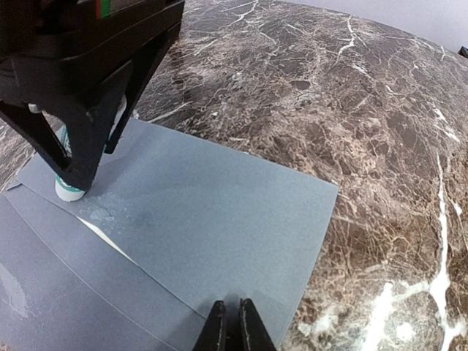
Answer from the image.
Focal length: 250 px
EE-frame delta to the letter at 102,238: left 0.071m; up 0.006m; forward 0.035m
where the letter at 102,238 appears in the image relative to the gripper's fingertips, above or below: above
